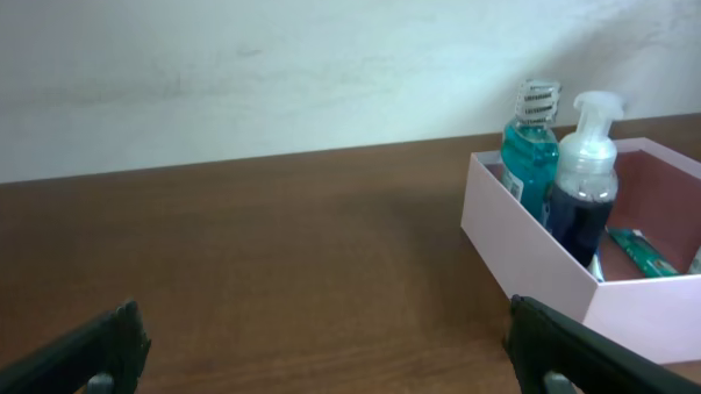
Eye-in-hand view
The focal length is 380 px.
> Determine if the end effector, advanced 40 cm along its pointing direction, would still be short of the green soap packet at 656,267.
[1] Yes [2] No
2
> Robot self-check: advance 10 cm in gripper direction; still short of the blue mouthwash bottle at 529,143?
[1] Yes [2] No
1
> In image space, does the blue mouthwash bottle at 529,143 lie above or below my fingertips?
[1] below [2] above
2
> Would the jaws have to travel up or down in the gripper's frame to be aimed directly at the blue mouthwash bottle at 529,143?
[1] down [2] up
1
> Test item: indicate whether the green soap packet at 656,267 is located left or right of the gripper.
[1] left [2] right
2
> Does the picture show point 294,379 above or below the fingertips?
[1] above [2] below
2
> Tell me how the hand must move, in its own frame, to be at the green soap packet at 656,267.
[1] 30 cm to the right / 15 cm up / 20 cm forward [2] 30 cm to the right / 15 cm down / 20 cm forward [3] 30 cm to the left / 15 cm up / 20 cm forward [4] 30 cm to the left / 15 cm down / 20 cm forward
2
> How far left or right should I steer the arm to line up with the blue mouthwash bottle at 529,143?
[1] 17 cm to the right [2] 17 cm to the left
1
